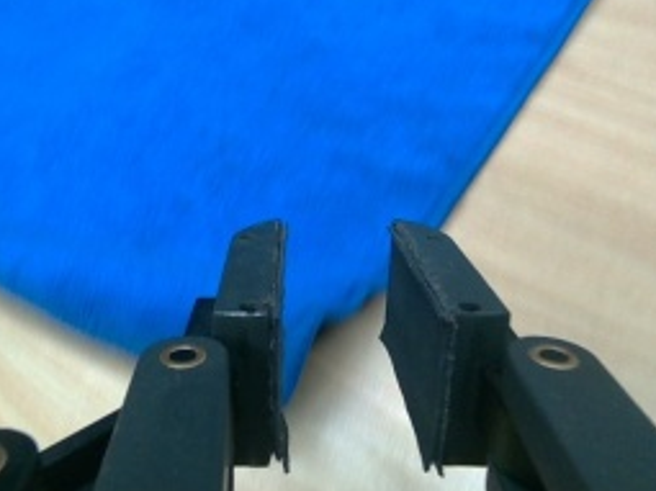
Is point <199, 201> at a shallower depth than the cloth at <196, 88>?
a. No b. Yes
b
If I'm looking through this camera, how far away is point <361, 317>?
a. 16.5 centimeters b. 30.9 centimeters
a
Tell me the distance from the viewpoint to point <291, 350>.
a. 28.0 centimeters b. 49.7 centimeters c. 15.8 centimeters d. 88.2 centimeters
c
Guess how far point <307, 404> is from the lens.
a. 15.2 centimeters b. 7.4 centimeters c. 21.8 centimeters d. 10.6 centimeters
a
Which one's further back, point <70, 170> or point <16, 86>?
a. point <70, 170> b. point <16, 86>
b
Is it more than 3.1 centimeters from the camera to point <268, 379>?
a. Yes b. No
a
Say how far the cloth at <196, 88> is from point <16, 86>.
a. 12.1 centimeters b. 8.4 centimeters c. 17.3 centimeters d. 5.9 centimeters
b
Estimate how far point <291, 350> lies from point <361, 317> in the physical scene.
a. 2.3 centimeters b. 3.8 centimeters c. 6.4 centimeters
a
